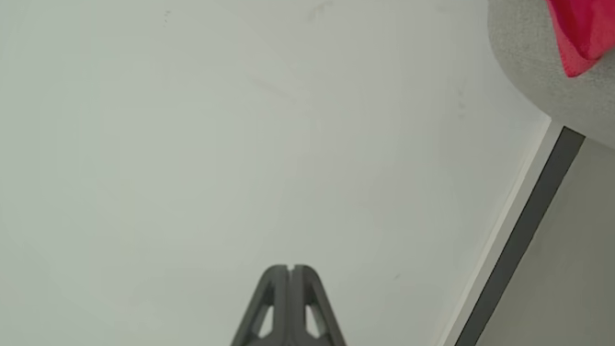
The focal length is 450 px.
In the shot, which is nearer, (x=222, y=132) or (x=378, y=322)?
(x=222, y=132)

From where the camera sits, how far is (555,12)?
0.249 meters

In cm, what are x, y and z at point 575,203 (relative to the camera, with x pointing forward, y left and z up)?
(67.3, -39.6, -4.6)

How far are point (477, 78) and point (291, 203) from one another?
0.307 m

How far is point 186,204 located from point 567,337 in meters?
0.584

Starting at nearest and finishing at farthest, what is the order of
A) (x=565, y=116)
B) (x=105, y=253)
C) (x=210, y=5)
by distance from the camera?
(x=565, y=116) < (x=210, y=5) < (x=105, y=253)

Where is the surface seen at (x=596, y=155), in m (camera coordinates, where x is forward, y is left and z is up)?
(0.655, -0.408, 0.023)

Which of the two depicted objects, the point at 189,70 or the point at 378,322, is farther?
the point at 378,322

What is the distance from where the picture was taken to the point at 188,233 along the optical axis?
2.206 feet

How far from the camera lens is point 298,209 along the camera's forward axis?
0.675 meters

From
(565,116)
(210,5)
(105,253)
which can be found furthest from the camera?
(105,253)

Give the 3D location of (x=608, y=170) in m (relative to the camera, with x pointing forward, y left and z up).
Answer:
(0.634, -0.414, 0.003)

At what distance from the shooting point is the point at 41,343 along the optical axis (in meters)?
0.712

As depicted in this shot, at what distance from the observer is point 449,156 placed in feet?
2.201

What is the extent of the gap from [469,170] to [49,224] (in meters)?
0.628

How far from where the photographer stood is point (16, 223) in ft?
2.097

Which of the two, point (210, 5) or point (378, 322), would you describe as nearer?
point (210, 5)

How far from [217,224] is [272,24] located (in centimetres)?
28.7

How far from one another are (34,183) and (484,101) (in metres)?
0.640

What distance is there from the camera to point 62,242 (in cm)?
65.6

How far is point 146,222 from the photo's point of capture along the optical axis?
66.0cm

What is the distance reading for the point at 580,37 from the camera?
24.4cm

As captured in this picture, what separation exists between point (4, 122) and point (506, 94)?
0.678 m
